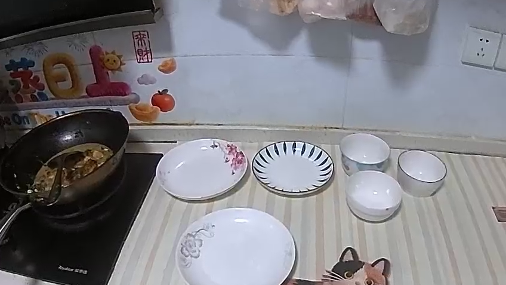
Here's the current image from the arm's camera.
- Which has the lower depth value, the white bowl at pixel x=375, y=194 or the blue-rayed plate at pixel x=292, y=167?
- the white bowl
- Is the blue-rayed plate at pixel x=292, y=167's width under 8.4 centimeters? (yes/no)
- no
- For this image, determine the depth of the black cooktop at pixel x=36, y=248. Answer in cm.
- 65.9 centimeters
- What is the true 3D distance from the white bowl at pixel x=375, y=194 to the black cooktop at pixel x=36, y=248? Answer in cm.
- 73.3 centimeters
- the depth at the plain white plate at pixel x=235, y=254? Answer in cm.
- 66.4 centimeters
